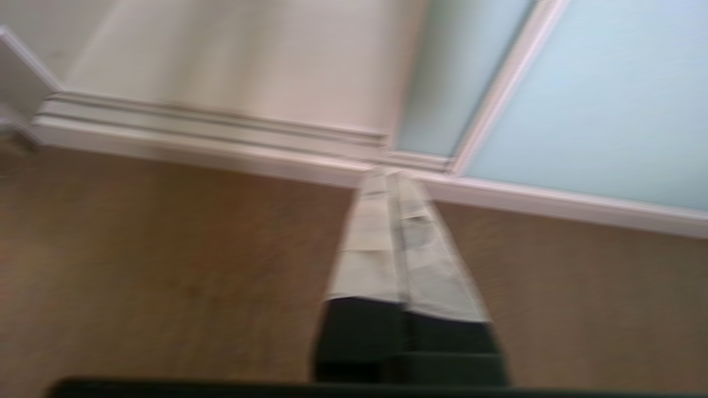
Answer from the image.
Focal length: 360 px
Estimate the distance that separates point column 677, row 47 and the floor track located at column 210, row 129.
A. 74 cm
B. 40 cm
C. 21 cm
A
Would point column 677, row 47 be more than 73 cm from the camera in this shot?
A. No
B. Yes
A
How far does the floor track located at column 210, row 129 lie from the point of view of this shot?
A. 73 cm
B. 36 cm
A
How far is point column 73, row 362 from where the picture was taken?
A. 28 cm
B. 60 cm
B
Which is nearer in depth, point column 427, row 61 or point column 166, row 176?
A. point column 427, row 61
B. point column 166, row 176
A
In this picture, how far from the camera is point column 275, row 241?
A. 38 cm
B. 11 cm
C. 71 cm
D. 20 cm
C
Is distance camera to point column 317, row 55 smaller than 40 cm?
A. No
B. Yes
A
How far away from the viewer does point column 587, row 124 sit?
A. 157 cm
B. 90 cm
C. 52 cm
C
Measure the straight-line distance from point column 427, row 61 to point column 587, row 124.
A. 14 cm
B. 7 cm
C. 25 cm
C
